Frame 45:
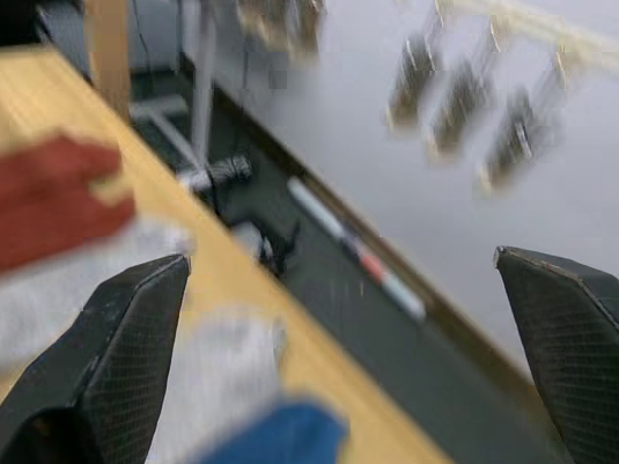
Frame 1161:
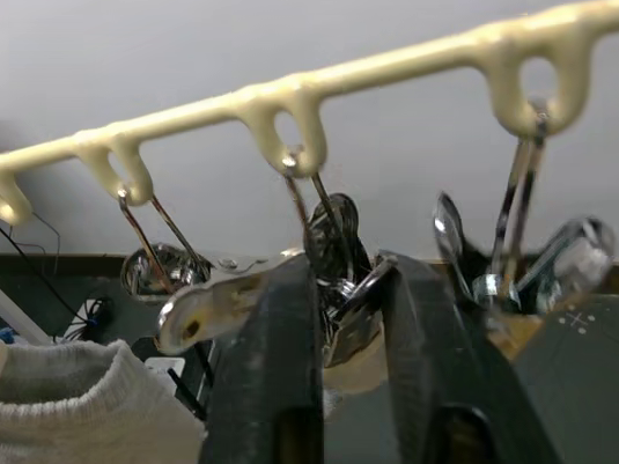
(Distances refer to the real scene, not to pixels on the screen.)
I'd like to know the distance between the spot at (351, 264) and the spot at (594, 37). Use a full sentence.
In the real scene, the spot at (351, 264) and the spot at (594, 37) are separated by 2.6 inches, point to point.
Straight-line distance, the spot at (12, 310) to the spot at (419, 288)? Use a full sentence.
The estimated distance from the spot at (419, 288) to the spot at (12, 310) is 47.0 inches.
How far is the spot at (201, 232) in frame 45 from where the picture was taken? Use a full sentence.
The camera depth at the spot at (201, 232) in frame 45 is 16.3 inches.
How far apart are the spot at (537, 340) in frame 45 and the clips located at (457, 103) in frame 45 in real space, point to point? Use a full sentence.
The distance from the spot at (537, 340) in frame 45 to the clips located at (457, 103) in frame 45 is 6.8 inches.
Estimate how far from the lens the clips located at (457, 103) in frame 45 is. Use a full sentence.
The clips located at (457, 103) in frame 45 sits 9.2 inches from the camera.
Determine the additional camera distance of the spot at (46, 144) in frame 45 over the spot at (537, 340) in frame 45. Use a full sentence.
The depth of the spot at (46, 144) in frame 45 exceeds that of the spot at (537, 340) in frame 45 by 15.0 inches.
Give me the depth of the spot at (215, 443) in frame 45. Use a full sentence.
The z-distance from the camera to the spot at (215, 443) in frame 45 is 10.9 inches.
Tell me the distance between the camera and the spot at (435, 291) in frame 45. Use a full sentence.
From where the picture was taken, the spot at (435, 291) in frame 45 is about 47.4 inches away.
